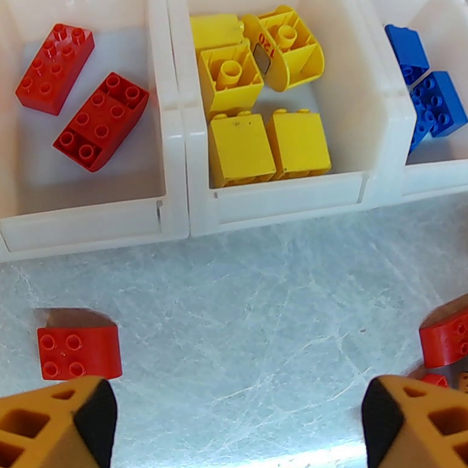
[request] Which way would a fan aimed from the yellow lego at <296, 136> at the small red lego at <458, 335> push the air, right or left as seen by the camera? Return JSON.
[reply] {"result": "right"}
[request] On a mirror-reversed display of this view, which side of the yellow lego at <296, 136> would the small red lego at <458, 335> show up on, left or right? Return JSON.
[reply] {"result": "left"}
